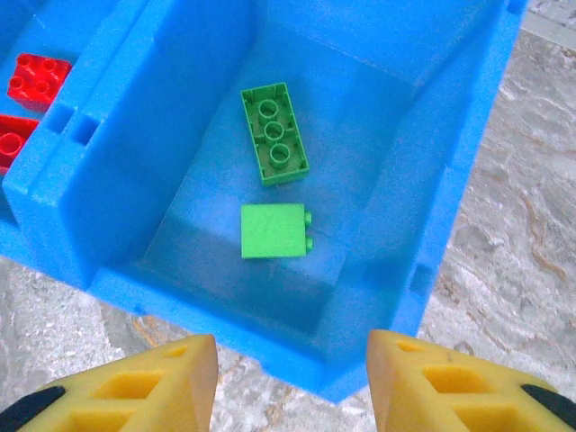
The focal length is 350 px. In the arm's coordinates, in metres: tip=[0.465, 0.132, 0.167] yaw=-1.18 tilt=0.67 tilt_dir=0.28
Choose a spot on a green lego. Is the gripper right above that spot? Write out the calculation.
Green lego: pixel (281, 155)
Where the gripper would land: (273, 319)
Gap right in the picture ≈ 0.005 m
Gap up in the picture ≈ 0.108 m
Picture right, in the arm's axes = (cos(yaw), sin(yaw)) = (cos(-1.18), sin(-1.18)) = (0.381, -0.925)
Picture up, in the arm's axes = (-sin(yaw), cos(yaw)) = (0.925, 0.381)
Move = gap right · picture right + gap up · picture up = 0.005 · (0.381, -0.925) + 0.108 · (0.925, 0.381) = (0.102, 0.037) m
New position = tip + move = (0.465, 0.132) + (0.102, 0.037) = (0.567, 0.169) m
Distance to move = √(0.102² + 0.037²) = 0.109 m
Lined up (within 0.02 m)? 0.109 ≥ 0.02, so no
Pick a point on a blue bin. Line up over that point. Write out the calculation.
Blue bin: pixel (129, 184)
Where the gripper would land: (273, 319)
Gap right in the picture ≈ -0.075 m
Gap up in the picture ≈ 0.070 m
Picture right, in the arm's axes = (cos(yaw), sin(yaw)) = (cos(-1.18), sin(-1.18)) = (0.381, -0.925)
Picture up, in the arm's axes = (-sin(yaw), cos(yaw)) = (0.925, 0.381)
Move = gap right · picture right + gap up · picture up = -0.075 · (0.381, -0.925) + 0.070 · (0.925, 0.381) = (0.036, 0.096) m
New position = tip + move = (0.465, 0.132) + (0.036, 0.096) = (0.501, 0.228) m
Distance to move = √(0.036² + 0.096²) = 0.103 m
Lined up before moving (within 0.02 m)? 0.103 ≥ 0.02, so no
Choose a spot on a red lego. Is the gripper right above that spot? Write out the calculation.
Red lego: pixel (39, 76)
Where the gripper would land: (273, 319)
Gap right in the picture ≈ -0.155 m
Gap up in the picture ≈ 0.157 m
Picture right, in the arm's axes = (cos(yaw), sin(yaw)) = (cos(-1.18), sin(-1.18)) = (0.381, -0.925)
Picture up, in the arm's axes = (-sin(yaw), cos(yaw)) = (0.925, 0.381)
Move = gap right · picture right + gap up · picture up = -0.155 · (0.381, -0.925) + 0.157 · (0.925, 0.381) = (0.086, 0.203) m
New position = tip + move = (0.465, 0.132) + (0.086, 0.203) = (0.551, 0.335) m
Distance to move = √(0.086² + 0.203²) = 0.220 m
Lined up (within 0.02 m)? 0.220 ≥ 0.02, so no
